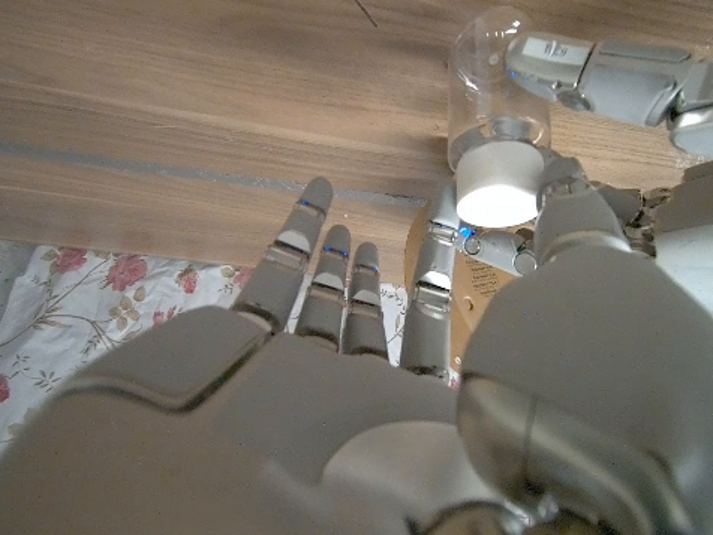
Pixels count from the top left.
straight-line distance the surface at <463, 279> to the surface at <349, 110>: 6.6 inches
the surface at <57, 276> camera distance: 24.8 inches
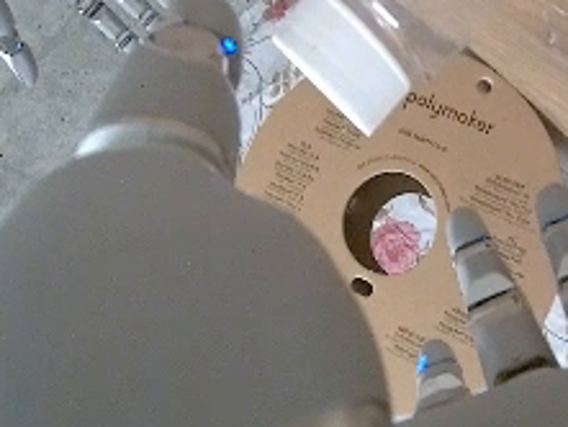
straight-line distance the surface at <394, 322> to the surface at <517, 6>: 6.4 inches
the surface at <415, 39> camera distance: 5.7 inches
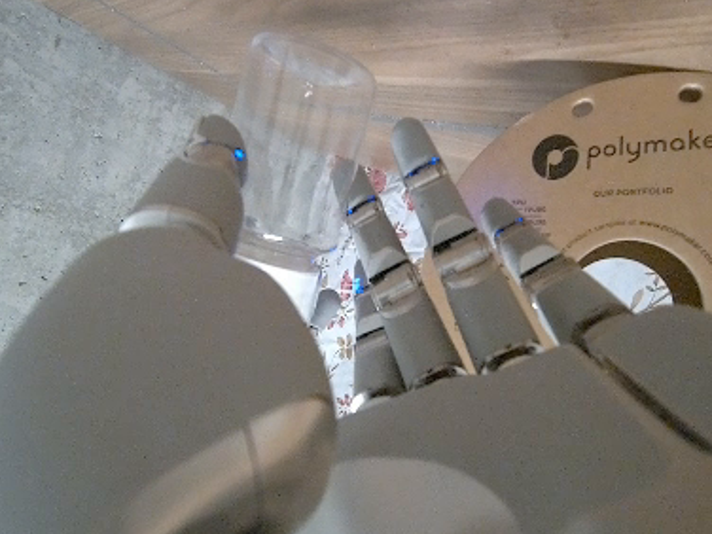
straight-line distance the surface at <383, 252> to the surface at <599, 233>: 4.5 inches
the surface at <694, 110> camera distance: 7.3 inches
